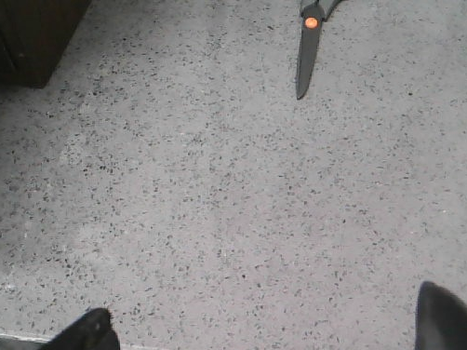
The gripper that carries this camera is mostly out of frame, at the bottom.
Say the move that gets the fingers lined up with the scissors. Round it. Answer in a sentence. Correction is 4cm right and 9cm up.
How far forward along the gripper's axis does the scissors sit relative to the gripper's fingertips? Round it. Tell me briefly. About 31cm, forward only.
